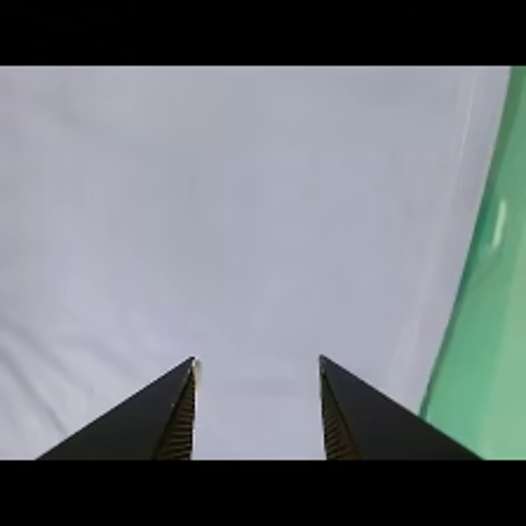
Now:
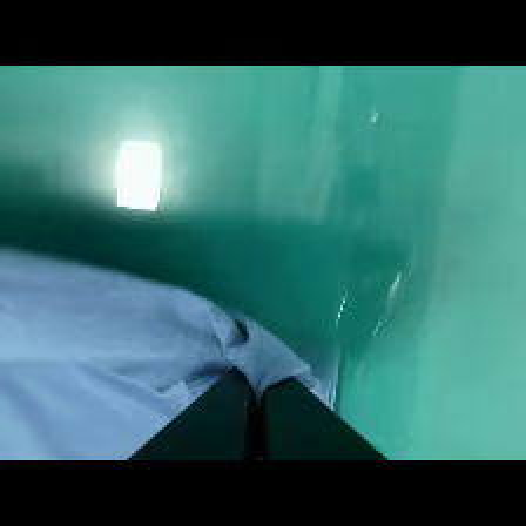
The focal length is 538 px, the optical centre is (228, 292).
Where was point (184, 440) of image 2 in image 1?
on the gripper
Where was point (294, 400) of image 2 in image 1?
on the gripper
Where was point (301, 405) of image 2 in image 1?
on the gripper
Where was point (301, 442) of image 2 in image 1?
on the gripper
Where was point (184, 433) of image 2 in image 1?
on the gripper
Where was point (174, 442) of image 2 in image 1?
on the gripper
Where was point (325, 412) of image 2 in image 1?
on the gripper
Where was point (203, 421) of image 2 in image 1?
on the gripper
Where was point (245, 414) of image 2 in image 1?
on the gripper
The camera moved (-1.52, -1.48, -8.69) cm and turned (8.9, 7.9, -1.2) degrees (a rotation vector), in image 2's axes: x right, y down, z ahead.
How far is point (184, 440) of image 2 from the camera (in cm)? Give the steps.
Same point in image 1: it moves with the camera, so can't triangulate
Depth by eye ≈ 11.0 cm
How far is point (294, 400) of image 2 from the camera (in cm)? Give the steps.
Same point in image 1: it moves with the camera, so can't triangulate
Depth by eye ≈ 13.3 cm
